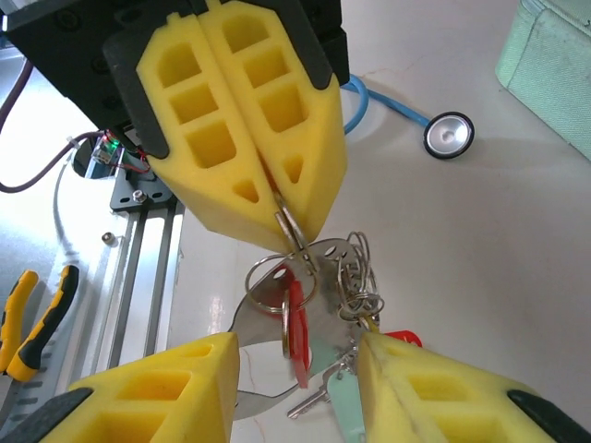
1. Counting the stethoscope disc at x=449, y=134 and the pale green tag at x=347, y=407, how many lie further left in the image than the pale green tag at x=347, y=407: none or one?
none
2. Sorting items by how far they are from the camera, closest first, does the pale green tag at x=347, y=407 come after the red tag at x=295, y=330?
yes
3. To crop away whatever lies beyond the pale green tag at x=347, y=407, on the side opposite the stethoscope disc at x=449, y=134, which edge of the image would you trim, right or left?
left
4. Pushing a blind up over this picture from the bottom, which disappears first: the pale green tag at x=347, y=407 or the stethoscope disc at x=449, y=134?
the pale green tag
